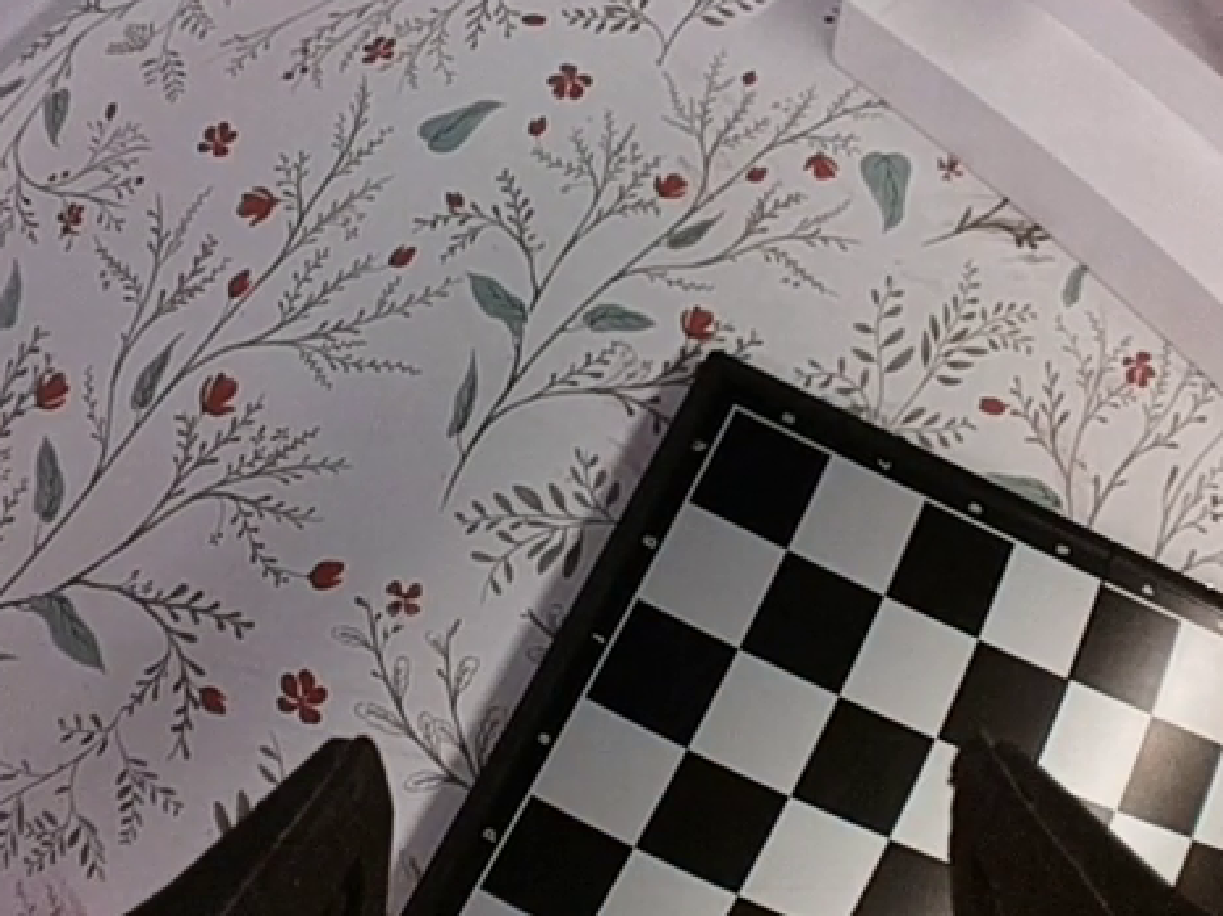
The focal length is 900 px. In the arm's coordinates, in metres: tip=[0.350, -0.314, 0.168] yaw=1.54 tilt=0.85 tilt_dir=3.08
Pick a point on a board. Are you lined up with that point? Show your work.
Board: pixel (712, 796)
Going straight down, the gripper lands at: (650, 739)
Gap right in the picture ≈ 0.018 m
Gap up in the picture ≈ -0.016 m
Picture right, in the arm's axes = (cos(yaw), sin(yaw)) = (cos(1.54), sin(1.54)) = (0.031, 1.000)
Picture up, in the arm's axes = (-sin(yaw), cos(yaw)) = (-1.000, 0.031)
Move = gap right * picture right + gap up * picture up = 0.018 * (0.031, 1.000) + (-0.016) * (-1.000, 0.031) = (0.017, 0.018) m
New position = tip + move = (0.350, -0.314) + (0.017, 0.018) = (0.367, -0.296) m
Distance to move = sqrt(0.017^2 + 0.018^2) = 0.025 m
Lined up (within 0.02 m)? 0.025 >= 0.02, so no
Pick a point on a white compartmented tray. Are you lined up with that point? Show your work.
White compartmented tray: pixel (1069, 66)
Going straight down, the gripper lands at: (650, 739)
Gap right in the picture ≈ 0.175 m
Gap up in the picture ≈ 0.249 m
Picture right, in the arm's axes = (cos(yaw), sin(yaw)) = (cos(1.54), sin(1.54)) = (0.031, 1.000)
Picture up, in the arm's axes = (-sin(yaw), cos(yaw)) = (-1.000, 0.031)
Move = gap right * picture right + gap up * picture up = 0.175 * (0.031, 1.000) + 0.249 * (-1.000, 0.031) = (-0.244, 0.183) m
New position = tip + move = (0.350, -0.314) + (-0.244, 0.183) = (0.106, -0.131) m
Distance to move = sqrt((-0.244)^2 + 0.183^2) = 0.305 m
Lined up (within 0.02 m)? 0.305 >= 0.02, so no
